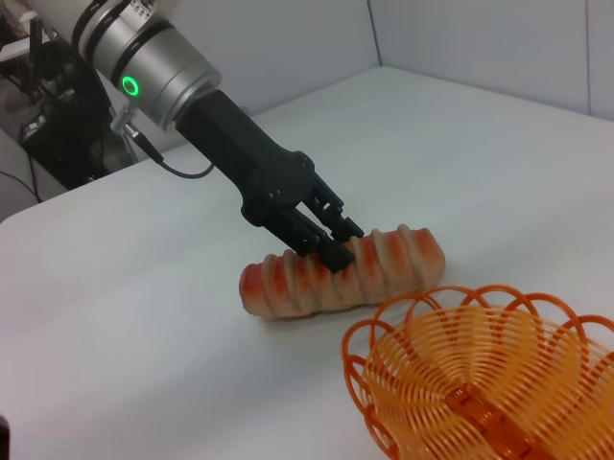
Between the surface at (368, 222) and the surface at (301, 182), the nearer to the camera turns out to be the surface at (301, 182).
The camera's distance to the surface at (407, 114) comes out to 0.72 meters.
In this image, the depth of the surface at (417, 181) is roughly 0.56 meters.
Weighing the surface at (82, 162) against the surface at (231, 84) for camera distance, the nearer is the surface at (231, 84).
